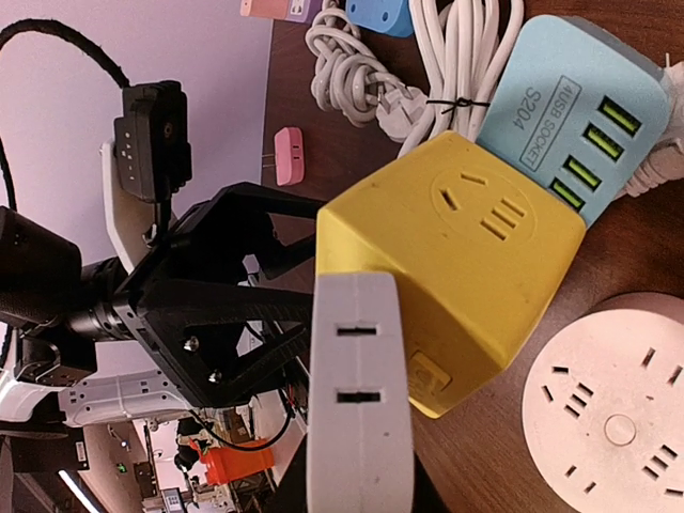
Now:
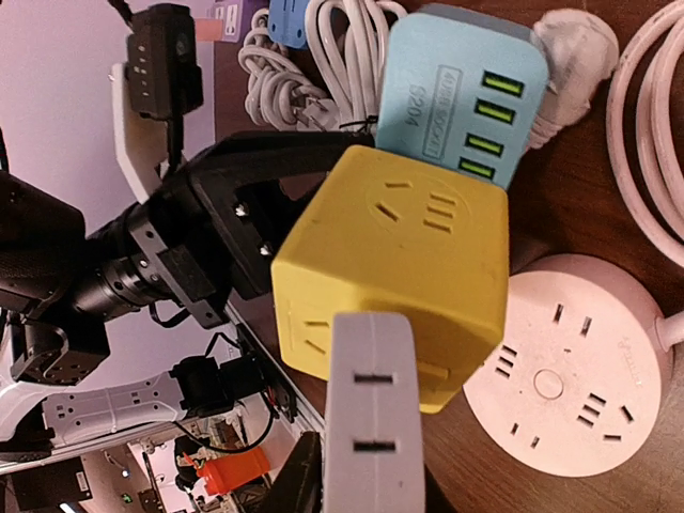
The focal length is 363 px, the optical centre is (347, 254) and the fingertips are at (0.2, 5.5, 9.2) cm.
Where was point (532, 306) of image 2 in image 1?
[622, 346]
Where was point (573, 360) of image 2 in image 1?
[653, 409]
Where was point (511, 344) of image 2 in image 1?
[588, 383]
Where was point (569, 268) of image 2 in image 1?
[671, 312]
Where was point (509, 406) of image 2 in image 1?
[570, 447]
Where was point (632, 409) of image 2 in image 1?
out of view
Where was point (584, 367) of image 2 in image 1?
[663, 417]
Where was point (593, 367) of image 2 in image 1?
[673, 418]
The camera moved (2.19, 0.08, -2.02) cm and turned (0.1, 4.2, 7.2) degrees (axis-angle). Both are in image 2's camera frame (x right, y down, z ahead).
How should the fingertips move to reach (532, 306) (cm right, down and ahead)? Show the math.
Match in image 1: (622, 346)
Lens distortion: too large to triangulate
Estimated depth ≈ 13.1 cm
Right of the camera ≈ 7.4 cm
Down from the camera ≈ 2.1 cm
From the fingertips = (right, down, depth) − fingertips = (7.4, 2.1, 13.1) − (0.2, 5.5, 9.2) = (7.2, -3.4, 3.9) cm
Between the fingers? no
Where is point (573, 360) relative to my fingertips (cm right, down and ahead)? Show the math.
Match in image 1: (653, 409)
Lens distortion: too large to triangulate
Estimated depth ≈ 11.8 cm
Right of the camera ≈ 8.8 cm
Down from the camera ≈ 4.1 cm
From the fingertips = (right, down, depth) − fingertips = (8.8, 4.1, 11.8) − (0.2, 5.5, 9.2) = (8.6, -1.4, 2.6) cm
Between the fingers? no
